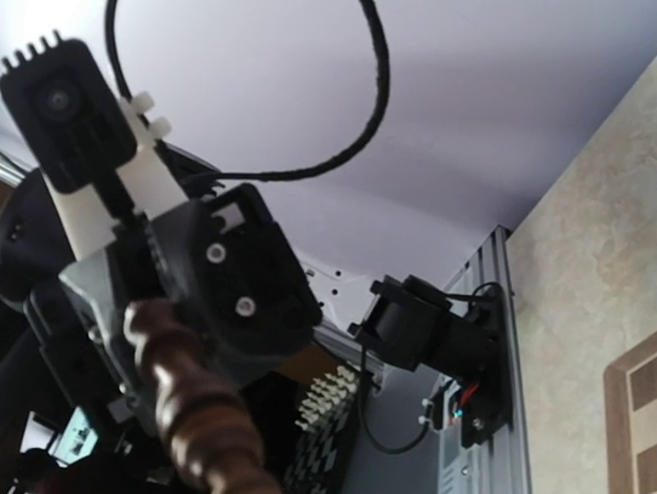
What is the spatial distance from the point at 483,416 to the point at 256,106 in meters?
0.47

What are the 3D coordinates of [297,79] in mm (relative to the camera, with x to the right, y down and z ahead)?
(-38, -208, 752)

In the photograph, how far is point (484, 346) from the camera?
0.63 meters

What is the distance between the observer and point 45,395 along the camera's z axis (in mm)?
3082

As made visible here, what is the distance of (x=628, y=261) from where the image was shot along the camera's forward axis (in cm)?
49.8

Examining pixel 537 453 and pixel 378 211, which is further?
pixel 378 211

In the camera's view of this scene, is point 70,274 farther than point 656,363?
No

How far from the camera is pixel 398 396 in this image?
83.9cm

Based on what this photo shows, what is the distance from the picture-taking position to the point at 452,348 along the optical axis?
0.62m

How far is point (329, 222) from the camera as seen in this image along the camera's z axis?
0.89m

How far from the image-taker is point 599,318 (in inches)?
19.71

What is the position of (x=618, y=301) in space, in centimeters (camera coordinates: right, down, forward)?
(24.1, 4.6, 48.6)

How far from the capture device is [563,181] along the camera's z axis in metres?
0.69

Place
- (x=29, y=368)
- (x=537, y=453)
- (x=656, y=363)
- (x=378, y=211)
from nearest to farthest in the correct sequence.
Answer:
(x=656, y=363), (x=537, y=453), (x=378, y=211), (x=29, y=368)

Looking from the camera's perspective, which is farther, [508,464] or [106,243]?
[508,464]

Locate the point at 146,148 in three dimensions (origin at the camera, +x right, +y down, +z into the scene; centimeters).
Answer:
(-6.4, -3.4, 21.1)

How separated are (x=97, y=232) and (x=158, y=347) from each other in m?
0.09

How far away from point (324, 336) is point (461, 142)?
0.39m

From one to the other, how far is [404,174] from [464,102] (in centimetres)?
13.2

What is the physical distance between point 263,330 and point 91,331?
0.188 ft

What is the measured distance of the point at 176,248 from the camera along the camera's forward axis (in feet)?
0.60

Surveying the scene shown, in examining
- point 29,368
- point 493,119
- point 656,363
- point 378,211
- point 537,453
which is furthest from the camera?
point 29,368

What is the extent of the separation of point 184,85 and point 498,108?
0.41m
